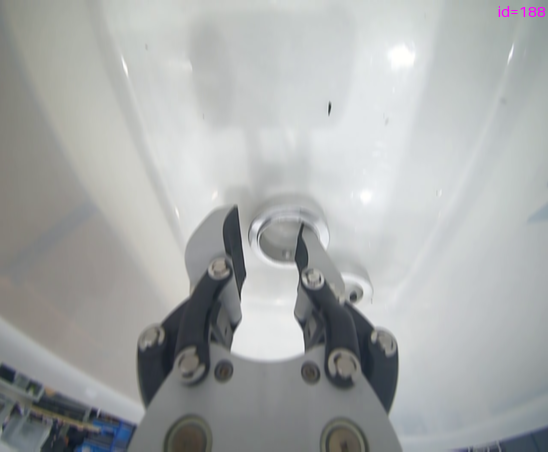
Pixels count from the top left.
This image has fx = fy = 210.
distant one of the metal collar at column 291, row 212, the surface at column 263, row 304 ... the surface at column 263, row 304
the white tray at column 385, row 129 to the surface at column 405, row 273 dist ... 115 millimetres
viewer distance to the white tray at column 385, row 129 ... 96 millimetres
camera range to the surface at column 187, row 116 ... 100 millimetres
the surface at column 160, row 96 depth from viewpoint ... 95 millimetres
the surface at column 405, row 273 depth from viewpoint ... 157 millimetres
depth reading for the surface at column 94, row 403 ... 85 millimetres
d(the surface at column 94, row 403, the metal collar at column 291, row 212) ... 135 millimetres
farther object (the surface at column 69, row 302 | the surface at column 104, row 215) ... the surface at column 104, row 215
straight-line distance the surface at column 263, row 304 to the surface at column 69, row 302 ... 144 millimetres
